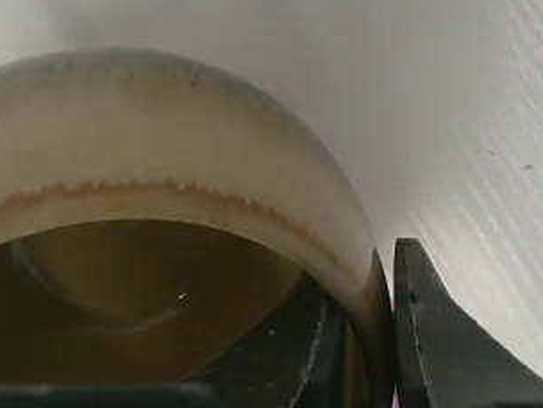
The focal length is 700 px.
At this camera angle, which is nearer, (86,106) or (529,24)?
(86,106)

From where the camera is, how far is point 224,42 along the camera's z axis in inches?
6.97

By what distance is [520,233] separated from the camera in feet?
0.569

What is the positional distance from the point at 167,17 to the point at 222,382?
12.1cm

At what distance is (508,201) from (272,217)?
9.2cm

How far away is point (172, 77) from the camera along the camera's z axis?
11.0 centimetres

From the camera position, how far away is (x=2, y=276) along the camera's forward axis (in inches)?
6.26

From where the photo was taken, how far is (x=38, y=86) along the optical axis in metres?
0.108

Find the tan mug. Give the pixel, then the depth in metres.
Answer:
(86, 153), 0.099 metres

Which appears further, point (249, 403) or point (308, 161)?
point (308, 161)

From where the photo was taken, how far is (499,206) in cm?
17.2

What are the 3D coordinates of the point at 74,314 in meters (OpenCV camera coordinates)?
(-0.043, 0.024, 0.167)

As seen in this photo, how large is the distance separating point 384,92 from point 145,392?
143mm

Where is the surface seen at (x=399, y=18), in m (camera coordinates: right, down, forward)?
(0.030, -0.044, 0.163)

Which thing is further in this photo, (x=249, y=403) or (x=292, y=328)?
(x=292, y=328)

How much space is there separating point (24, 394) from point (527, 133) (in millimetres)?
149

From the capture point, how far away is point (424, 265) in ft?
0.404

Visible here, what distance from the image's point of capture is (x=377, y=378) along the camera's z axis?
109mm
